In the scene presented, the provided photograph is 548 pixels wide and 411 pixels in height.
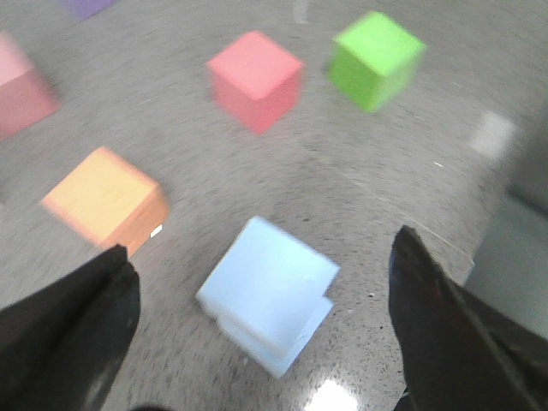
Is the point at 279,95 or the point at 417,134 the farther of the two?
the point at 417,134

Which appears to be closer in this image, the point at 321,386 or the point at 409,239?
the point at 409,239

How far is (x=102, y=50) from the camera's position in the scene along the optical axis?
1.519 feet

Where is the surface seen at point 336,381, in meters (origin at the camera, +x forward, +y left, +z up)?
(0.331, -0.049, -0.153)

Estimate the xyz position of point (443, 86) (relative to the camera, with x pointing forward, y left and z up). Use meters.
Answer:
(0.467, -0.186, 0.110)

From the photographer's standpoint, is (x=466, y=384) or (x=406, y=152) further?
(x=406, y=152)

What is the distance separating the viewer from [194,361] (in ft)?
1.086

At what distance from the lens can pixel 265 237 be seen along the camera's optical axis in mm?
256

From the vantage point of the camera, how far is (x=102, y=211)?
31.5cm

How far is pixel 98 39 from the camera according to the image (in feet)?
1.538

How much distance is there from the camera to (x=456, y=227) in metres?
0.395

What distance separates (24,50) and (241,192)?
0.289 m

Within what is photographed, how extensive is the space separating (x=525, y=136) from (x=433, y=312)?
0.431 m

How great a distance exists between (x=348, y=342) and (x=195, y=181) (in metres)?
0.197

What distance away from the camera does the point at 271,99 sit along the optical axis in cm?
38.9

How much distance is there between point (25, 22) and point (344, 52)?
0.358m

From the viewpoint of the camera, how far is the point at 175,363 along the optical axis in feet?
1.083

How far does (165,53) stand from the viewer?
0.465 meters

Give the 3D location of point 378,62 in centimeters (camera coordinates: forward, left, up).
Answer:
(39.9, -9.8, 11.7)

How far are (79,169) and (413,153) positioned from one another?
1.017 ft

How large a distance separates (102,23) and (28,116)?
0.472 ft

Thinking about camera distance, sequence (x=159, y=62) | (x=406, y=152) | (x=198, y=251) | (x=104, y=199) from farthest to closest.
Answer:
1. (x=159, y=62)
2. (x=406, y=152)
3. (x=198, y=251)
4. (x=104, y=199)

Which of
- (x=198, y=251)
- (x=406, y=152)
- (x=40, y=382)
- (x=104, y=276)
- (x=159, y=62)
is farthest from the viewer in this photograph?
(x=159, y=62)
